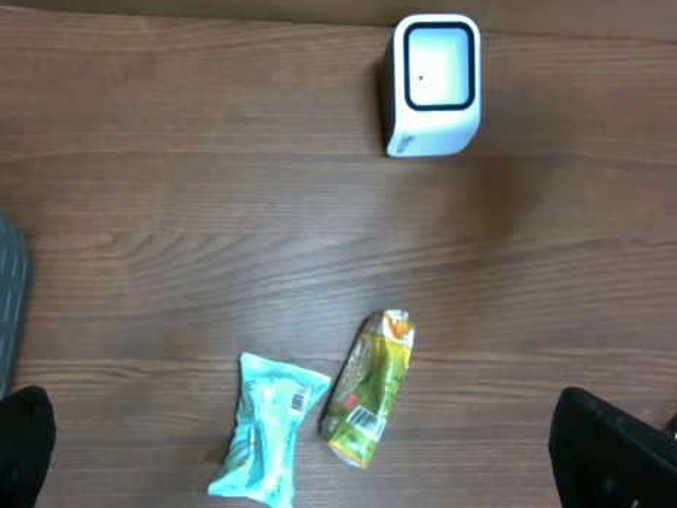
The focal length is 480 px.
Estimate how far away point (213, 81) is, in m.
0.524
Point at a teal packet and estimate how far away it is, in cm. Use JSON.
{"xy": [283, 389], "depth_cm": 43.2}
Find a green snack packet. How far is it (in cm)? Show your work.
Pixel: (355, 419)
Opposite edges: (340, 456), (399, 311)
Span in pixels = sqrt((399 - 340)^2 + (456 - 311)^2) = 157 px
Physical span ≈ 13.5 cm
Depth = focal length * physical span / span in pixels = 480 * 13.5 / 157 = 41.3 cm
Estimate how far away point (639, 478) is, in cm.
7.0
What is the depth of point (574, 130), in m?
0.552
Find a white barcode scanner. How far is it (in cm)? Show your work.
Pixel: (429, 83)
Opposite edges: (431, 15), (431, 155)
Span in pixels = 155 - 15 = 140 px
Physical span ≈ 13.8 cm
Depth = focal length * physical span / span in pixels = 480 * 13.8 / 140 = 47.3 cm
